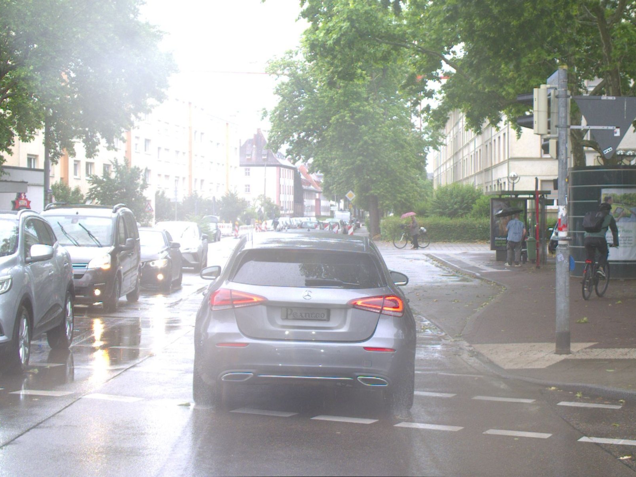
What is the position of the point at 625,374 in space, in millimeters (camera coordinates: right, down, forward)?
(3236, 1422, 14308)

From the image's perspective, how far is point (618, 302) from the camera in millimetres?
25898

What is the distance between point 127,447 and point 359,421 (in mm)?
1708

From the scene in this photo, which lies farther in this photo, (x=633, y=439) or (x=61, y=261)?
(x=61, y=261)

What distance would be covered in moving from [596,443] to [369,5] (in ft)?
99.2

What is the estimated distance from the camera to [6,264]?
12.8 meters

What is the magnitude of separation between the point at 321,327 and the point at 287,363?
1.33 feet

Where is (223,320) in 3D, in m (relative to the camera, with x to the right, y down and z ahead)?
(-0.71, 0.61, 10.23)

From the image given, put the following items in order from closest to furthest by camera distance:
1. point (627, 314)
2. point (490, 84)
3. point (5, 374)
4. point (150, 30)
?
point (5, 374), point (627, 314), point (490, 84), point (150, 30)

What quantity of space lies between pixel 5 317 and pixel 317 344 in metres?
3.76

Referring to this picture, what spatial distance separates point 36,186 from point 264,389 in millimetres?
60810

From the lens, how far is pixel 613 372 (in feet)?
48.9

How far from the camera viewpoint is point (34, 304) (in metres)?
12.9

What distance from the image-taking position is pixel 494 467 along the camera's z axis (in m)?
9.31

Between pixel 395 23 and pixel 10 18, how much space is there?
68.4ft

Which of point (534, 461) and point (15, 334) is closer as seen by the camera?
point (534, 461)

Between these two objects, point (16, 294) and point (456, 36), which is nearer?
point (16, 294)

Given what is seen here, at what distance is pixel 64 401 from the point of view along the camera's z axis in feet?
37.6

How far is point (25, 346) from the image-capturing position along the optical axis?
12.7 meters

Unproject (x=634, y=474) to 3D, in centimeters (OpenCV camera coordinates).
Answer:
(205, 152, 885)

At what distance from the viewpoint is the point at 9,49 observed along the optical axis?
2485 inches

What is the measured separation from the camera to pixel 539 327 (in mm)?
20242

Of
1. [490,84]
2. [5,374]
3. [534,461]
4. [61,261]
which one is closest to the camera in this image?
[534,461]
